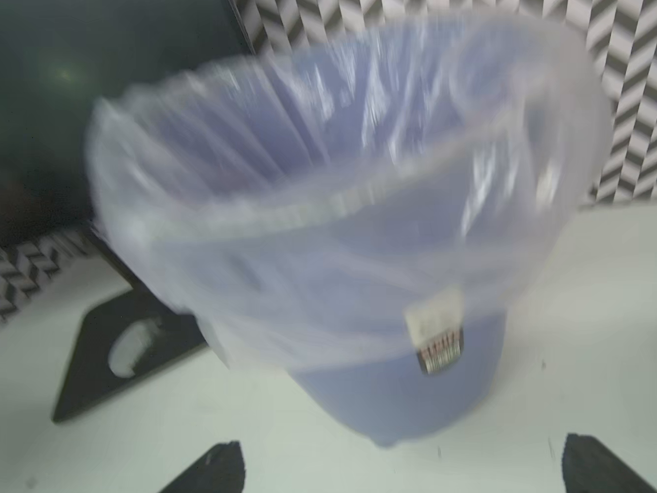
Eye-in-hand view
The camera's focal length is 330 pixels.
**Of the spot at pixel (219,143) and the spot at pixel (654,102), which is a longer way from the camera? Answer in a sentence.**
The farther one is the spot at pixel (654,102).

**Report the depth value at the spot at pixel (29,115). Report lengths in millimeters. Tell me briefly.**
About 317 millimeters.

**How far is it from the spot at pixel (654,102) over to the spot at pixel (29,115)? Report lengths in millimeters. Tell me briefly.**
Roughly 654 millimeters.

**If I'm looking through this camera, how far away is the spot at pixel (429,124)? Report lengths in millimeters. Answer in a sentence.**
It's about 272 millimeters away.

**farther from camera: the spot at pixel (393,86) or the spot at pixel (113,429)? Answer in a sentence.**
The spot at pixel (113,429) is the more distant one.

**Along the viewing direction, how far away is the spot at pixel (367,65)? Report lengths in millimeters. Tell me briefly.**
Approximately 288 millimeters.

